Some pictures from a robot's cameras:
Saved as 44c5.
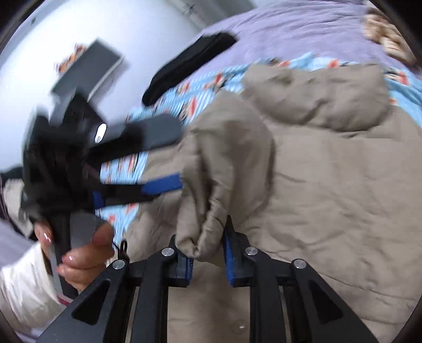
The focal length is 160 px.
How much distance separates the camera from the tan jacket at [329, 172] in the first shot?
12.3 centimeters.
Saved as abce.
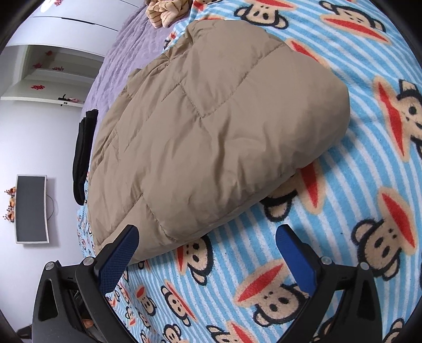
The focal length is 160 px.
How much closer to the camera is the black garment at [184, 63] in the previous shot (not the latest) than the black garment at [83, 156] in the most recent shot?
11.0 centimeters.
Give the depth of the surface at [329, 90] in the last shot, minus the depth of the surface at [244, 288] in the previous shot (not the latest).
-6.1 centimeters.
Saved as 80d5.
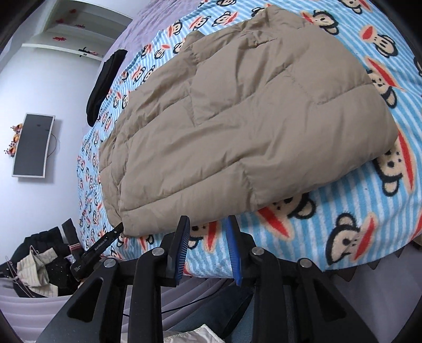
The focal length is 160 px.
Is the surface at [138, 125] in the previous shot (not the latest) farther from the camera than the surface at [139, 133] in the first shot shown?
Yes.
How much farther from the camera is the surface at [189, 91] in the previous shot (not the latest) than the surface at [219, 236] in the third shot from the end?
2.7 centimeters.
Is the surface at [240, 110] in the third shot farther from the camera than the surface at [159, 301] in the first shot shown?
Yes.
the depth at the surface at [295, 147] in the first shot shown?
15.3 centimeters.
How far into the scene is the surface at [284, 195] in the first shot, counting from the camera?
13.9 centimeters.
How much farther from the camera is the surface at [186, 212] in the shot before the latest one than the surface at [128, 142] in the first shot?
4.4 centimeters.
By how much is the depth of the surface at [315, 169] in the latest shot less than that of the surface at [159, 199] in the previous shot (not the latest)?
2.4 centimeters.
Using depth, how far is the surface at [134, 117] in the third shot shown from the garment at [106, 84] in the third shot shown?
69.2 centimeters.
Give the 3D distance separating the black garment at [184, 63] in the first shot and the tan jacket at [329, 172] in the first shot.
60.8 centimeters.
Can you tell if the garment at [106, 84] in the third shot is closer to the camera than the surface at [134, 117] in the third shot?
No.
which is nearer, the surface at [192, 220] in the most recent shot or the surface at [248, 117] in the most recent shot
The surface at [248, 117] in the most recent shot.
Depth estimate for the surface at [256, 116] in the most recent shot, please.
13.5 centimeters.
